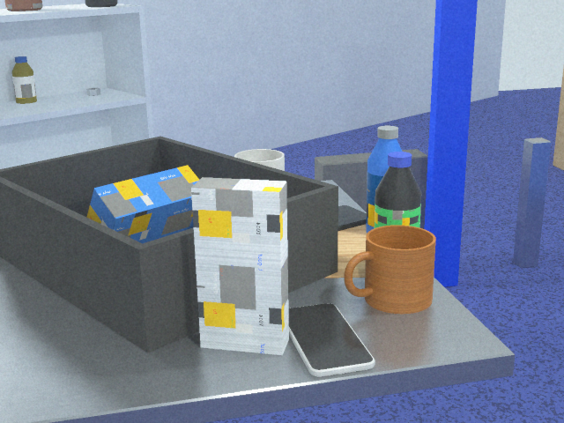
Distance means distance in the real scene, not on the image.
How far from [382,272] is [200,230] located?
0.765ft

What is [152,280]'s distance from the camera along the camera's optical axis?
776mm

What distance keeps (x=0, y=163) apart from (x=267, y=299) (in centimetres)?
146.8

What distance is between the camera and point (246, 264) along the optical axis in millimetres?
759

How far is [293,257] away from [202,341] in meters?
0.176

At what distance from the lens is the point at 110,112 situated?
86.02 inches

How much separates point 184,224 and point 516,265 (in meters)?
1.908

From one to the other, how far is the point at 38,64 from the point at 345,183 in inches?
41.04

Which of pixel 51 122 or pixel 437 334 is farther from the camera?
pixel 51 122

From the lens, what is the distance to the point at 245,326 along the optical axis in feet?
2.569

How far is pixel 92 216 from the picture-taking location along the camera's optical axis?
1.028 metres

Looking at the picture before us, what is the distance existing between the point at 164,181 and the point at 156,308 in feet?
1.034

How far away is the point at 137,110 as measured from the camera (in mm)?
2063

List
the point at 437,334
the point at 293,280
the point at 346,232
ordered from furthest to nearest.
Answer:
the point at 346,232 → the point at 293,280 → the point at 437,334

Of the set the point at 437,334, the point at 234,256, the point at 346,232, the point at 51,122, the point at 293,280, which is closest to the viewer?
the point at 234,256

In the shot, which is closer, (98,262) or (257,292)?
(257,292)

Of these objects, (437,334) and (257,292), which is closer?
(257,292)

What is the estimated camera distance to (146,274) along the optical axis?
2.524 feet

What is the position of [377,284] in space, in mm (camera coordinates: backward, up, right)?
(-873, -86, 113)

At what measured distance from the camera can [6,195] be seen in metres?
0.983

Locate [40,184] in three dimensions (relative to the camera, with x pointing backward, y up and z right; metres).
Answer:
(-1.085, 0.039, -0.354)

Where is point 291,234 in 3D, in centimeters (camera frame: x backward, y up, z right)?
(-90.8, -2.9, 1.1)

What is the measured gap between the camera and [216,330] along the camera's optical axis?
79.2 cm
